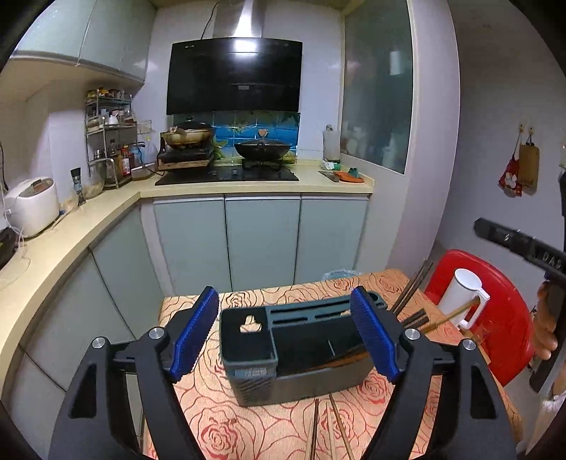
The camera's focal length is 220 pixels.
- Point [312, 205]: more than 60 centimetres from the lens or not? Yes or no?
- yes
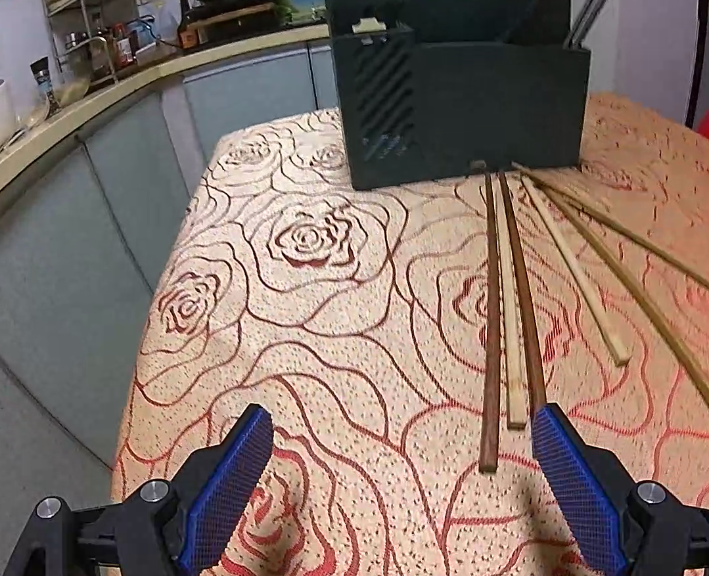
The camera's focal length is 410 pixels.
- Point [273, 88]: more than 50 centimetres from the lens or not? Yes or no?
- yes
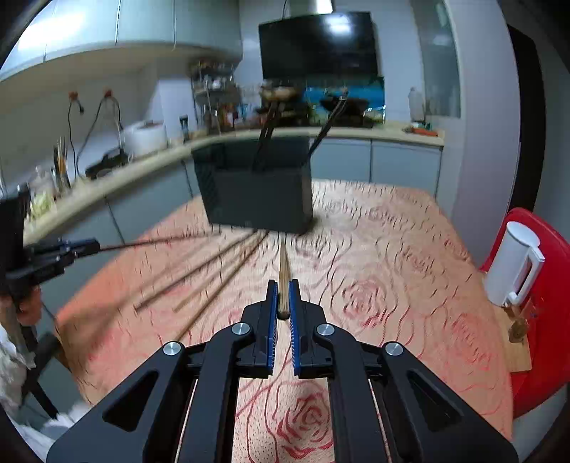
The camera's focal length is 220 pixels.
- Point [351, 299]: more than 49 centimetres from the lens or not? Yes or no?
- no
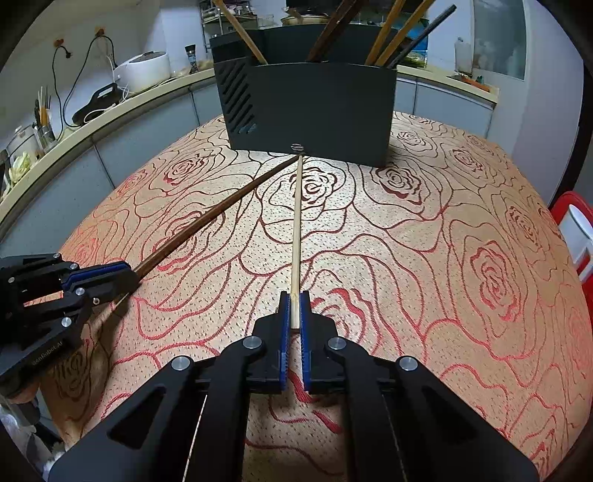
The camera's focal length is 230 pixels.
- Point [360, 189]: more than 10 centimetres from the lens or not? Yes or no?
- yes
